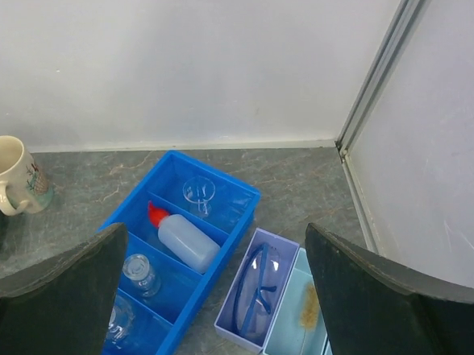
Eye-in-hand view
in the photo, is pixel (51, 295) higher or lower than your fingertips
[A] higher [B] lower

B

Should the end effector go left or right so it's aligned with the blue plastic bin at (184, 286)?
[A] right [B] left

B

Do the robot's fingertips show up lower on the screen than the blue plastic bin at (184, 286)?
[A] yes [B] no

B

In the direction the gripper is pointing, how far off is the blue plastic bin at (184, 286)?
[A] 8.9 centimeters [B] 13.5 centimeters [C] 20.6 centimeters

B

